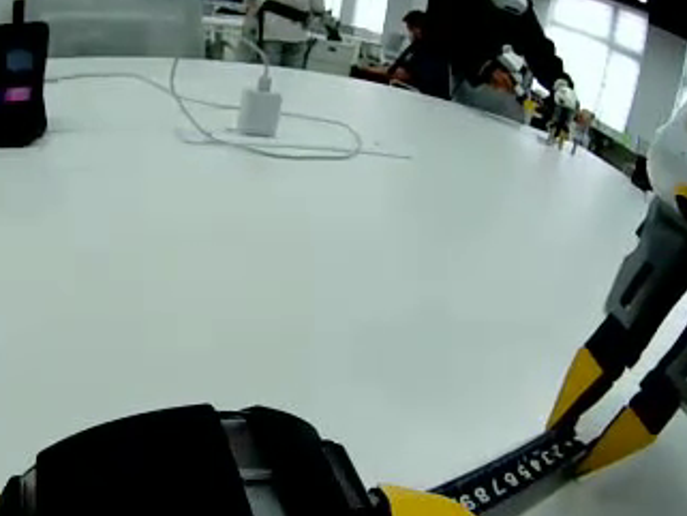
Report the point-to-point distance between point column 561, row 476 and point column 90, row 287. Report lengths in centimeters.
27.9 cm.

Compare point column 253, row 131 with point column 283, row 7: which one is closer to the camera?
Point column 253, row 131.

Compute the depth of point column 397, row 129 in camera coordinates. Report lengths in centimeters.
77.8 cm.

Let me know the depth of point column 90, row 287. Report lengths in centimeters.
22.1 cm.

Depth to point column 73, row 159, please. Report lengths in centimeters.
35.6 cm.

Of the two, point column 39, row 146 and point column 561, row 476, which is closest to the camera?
Point column 561, row 476.

